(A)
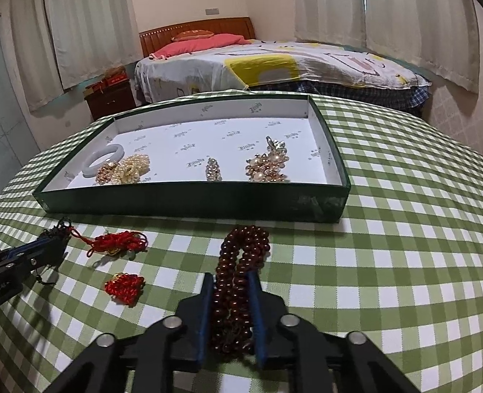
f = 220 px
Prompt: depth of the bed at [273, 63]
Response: Roughly 20.6 inches

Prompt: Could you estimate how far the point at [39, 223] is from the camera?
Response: Roughly 7.4 inches

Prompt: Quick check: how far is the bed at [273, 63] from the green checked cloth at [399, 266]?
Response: Roughly 22.7 inches

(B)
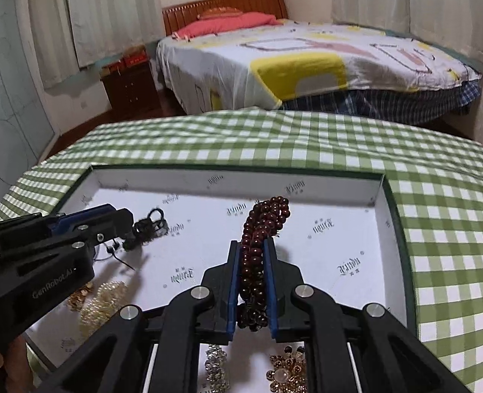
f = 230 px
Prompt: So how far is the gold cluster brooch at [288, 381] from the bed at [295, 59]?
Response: Roughly 18.6 inches

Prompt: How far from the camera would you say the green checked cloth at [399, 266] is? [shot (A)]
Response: Roughly 4.7 inches

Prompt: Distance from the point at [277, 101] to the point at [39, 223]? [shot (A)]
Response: Roughly 14.0 inches

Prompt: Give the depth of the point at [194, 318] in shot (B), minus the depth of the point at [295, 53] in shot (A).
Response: -24.5 inches

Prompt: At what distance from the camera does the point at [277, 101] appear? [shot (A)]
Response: Roughly 11.6 inches

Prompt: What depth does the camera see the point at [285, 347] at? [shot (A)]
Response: Roughly 2.4 inches

